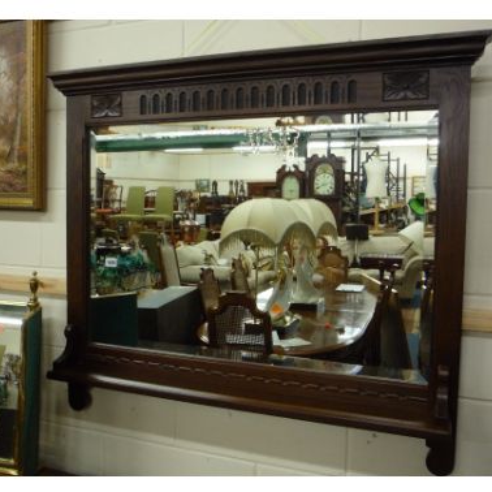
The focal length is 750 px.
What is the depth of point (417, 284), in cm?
166.8
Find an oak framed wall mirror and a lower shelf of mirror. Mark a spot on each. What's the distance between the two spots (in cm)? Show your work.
Oak framed wall mirror: pixel (290, 156), depth ≈ 174.2 cm
Lower shelf of mirror: pixel (289, 401), depth ≈ 171.0 cm
Difference in the image plane ≈ 56.5 cm
Depth difference = 174.2 - 171.0 = 3.2 cm
Straight-line distance = √(difference in the image plane² + depth difference²) = √(56.5² + 3.2²) = 56.6 cm
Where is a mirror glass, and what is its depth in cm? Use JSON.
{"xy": [289, 276], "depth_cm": 183.2}
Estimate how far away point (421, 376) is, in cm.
165.7
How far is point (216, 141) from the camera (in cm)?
180.7
